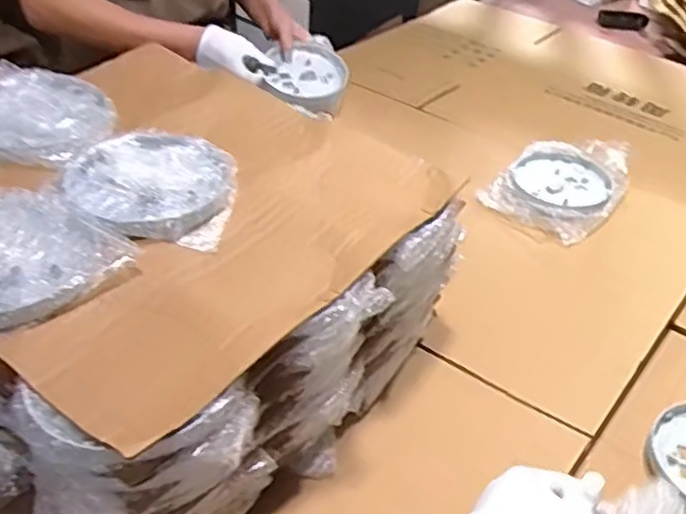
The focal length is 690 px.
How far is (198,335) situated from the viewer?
47.7 centimetres

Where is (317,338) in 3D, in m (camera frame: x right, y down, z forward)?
(-0.019, 0.061, 0.509)

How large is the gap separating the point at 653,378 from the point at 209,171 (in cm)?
50.9

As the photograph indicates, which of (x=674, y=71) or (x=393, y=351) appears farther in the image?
(x=674, y=71)

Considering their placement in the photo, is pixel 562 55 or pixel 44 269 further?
pixel 562 55

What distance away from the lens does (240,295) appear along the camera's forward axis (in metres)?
0.512

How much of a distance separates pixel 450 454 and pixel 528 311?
22.3cm

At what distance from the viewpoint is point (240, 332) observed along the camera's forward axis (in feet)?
1.575

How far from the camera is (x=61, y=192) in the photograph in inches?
21.71

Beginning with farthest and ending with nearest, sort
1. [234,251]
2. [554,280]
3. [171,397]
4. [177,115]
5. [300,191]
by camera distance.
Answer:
[554,280], [177,115], [300,191], [234,251], [171,397]

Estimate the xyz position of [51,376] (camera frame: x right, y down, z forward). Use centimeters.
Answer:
(-19.3, 7.9, 45.2)

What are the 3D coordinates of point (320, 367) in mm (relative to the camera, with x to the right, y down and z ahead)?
(-18, 88, 541)

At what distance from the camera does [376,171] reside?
64.7 cm

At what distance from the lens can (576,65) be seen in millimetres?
1292

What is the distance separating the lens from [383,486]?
597mm

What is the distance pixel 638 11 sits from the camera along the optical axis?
5.128 ft

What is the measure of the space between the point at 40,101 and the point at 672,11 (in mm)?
1255

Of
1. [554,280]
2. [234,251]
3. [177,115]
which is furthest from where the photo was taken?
[554,280]

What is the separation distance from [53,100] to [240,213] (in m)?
0.239

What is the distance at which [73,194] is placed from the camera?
557 millimetres

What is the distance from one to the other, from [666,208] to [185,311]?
0.689m

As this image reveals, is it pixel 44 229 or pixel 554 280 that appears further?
pixel 554 280

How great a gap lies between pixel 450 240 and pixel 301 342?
0.204m
